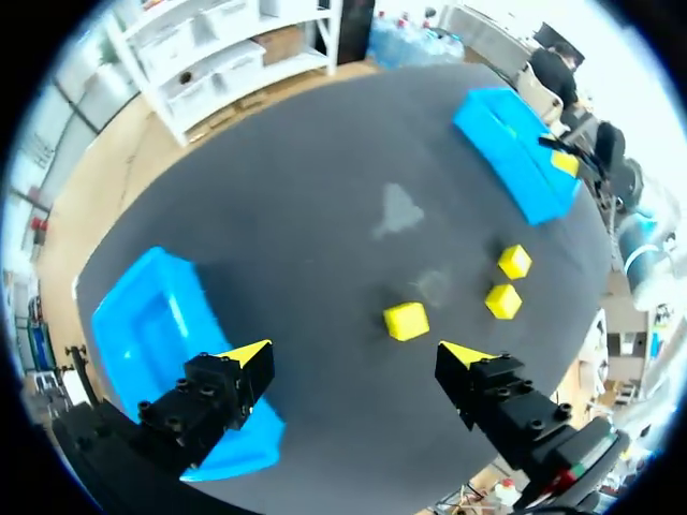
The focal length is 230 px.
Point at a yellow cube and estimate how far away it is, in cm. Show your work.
Position in the image: (406, 320)
Edges: (400, 303), (412, 338)
Apparent span = sqrt((412 - 400)**2 + (338 - 303)**2) = 37 px
True span ~ 3.6 cm
Distance from the camera = focal length * true span / apparent span = 230 * 3.6 / 37 = 22.4 cm
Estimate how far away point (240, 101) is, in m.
1.04
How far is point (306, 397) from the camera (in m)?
0.21
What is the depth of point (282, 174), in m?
0.25
